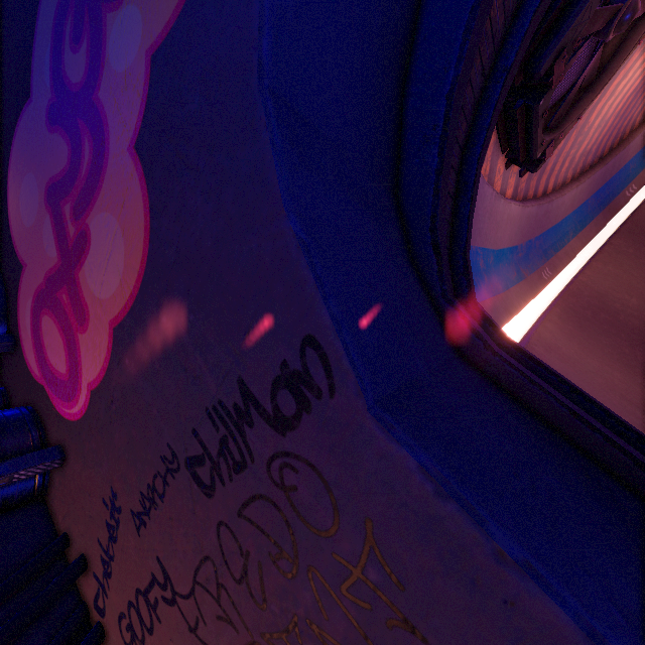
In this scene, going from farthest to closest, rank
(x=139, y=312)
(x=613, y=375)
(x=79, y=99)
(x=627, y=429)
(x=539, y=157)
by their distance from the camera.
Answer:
(x=613, y=375) → (x=539, y=157) → (x=627, y=429) → (x=79, y=99) → (x=139, y=312)

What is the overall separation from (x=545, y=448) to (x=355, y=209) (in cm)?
263

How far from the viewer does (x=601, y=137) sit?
63.8ft

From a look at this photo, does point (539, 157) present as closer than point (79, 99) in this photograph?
No

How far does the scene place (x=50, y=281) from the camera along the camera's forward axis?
406cm

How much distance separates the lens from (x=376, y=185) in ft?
11.8

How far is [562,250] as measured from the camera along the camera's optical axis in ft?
62.1

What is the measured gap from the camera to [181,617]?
8.99 ft

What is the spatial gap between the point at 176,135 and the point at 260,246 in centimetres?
132

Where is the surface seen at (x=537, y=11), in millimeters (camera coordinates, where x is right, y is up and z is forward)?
(3425, 4948, 5133)

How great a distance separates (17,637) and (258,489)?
145 inches

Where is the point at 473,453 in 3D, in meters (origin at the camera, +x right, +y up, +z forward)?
(0.90, -0.78, 1.93)

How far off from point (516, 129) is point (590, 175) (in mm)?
18039

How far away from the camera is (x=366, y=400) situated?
1.75m

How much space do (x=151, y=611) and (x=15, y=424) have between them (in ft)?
9.92

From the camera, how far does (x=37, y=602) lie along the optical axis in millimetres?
3289

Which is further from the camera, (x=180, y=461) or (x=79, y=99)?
(x=79, y=99)

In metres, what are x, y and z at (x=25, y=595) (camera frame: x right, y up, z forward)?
(-3.35, -3.07, 3.64)

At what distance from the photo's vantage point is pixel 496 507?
5.21ft

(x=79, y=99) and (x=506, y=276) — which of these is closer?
(x=79, y=99)

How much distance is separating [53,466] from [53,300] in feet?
6.65

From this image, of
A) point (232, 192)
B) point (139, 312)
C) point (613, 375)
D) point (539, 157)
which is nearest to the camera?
point (232, 192)

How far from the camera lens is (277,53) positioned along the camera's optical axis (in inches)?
86.5
